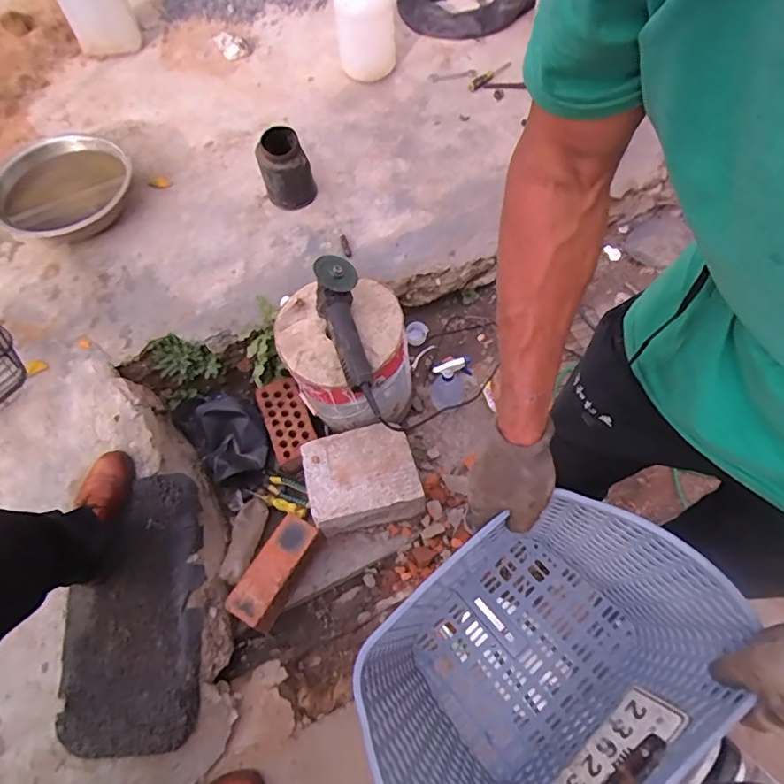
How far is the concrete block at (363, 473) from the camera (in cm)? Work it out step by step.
Endpoints: (306, 490), (416, 466)
True size ≈ 26.6 cm
Size in pixels = √((416 - 306)² + (490 - 466)²) = 113 px
Focal length ≈ 510 px
Distance = focal length · true size / size in pixels = 510 · 26.6 / 113 = 120.1 cm
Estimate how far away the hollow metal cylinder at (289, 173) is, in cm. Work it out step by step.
Endpoints: (273, 126), (299, 209)
True size ≈ 23.7 cm
Size in pixels = √((299 - 273)² + (209 - 126)²) = 87 px
Distance = focal length · true size / size in pixels = 510 · 23.7 / 87 = 138.9 cm
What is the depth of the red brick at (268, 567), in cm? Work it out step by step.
Endpoints: (305, 521), (242, 621)
True size ≈ 26.5 cm
Size in pixels = √((305 - 242)² + (621 - 521)²) = 118 px
Distance = focal length · true size / size in pixels = 510 · 26.5 / 118 = 114.5 cm
